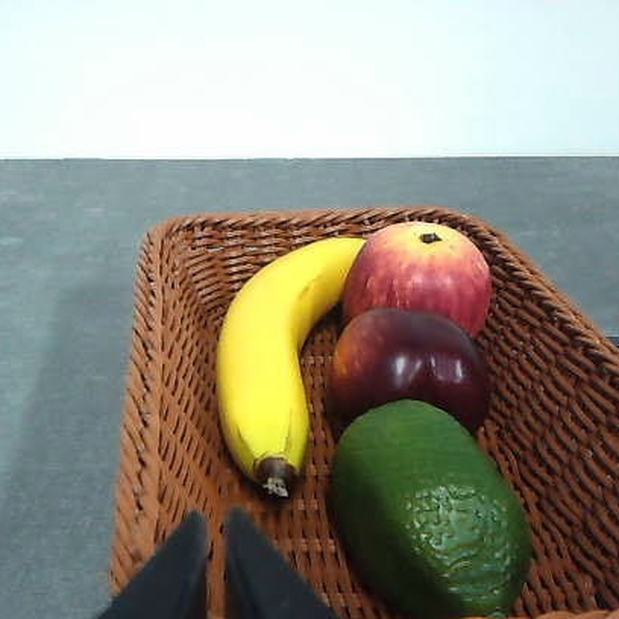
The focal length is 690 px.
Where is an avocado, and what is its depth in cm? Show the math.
Position in the image: (428, 509)
Edge pixels: (349, 556), (503, 479)
Apparent size = √((503 − 349)² + (556 − 479)²) = 172 px
True size ≈ 5.8 cm
Distance = focal length × true size / apparent size = 690 × 5.8 / 172 = 23.3 cm
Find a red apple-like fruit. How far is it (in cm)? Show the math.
Position in the image: (419, 270)
Edge pixels: (353, 266), (490, 283)
Apparent size = √((490 − 353)² + (283 − 266)²) = 138 px
True size ≈ 6.3 cm
Distance = focal length × true size / apparent size = 690 × 6.3 / 138 = 31.5 cm
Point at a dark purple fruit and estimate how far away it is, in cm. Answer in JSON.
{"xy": [408, 361], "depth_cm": 26.9}
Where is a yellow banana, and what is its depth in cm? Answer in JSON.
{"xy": [269, 358], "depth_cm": 29.1}
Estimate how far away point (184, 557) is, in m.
0.102
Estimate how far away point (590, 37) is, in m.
0.643
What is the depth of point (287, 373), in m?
0.285
